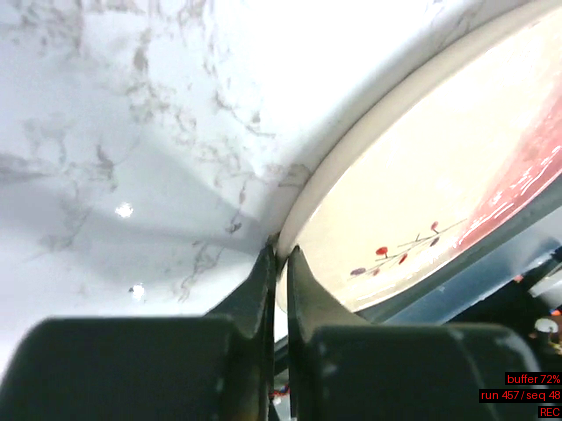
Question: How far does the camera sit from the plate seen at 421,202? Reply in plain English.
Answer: I'd say 6.9 inches.

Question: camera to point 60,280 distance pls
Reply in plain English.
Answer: I'd estimate 4.2 inches.

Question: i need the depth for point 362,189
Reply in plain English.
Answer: Looks like 5.4 inches.

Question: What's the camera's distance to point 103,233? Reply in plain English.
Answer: The depth is 3.9 inches.

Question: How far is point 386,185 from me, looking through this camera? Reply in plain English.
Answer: Estimated at 5.7 inches.

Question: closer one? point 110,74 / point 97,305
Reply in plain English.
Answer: Pretty sure it's point 110,74.

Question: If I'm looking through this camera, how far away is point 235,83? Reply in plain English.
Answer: Roughly 3.3 inches.

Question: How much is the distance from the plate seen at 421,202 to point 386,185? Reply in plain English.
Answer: Looks like 1.6 inches.

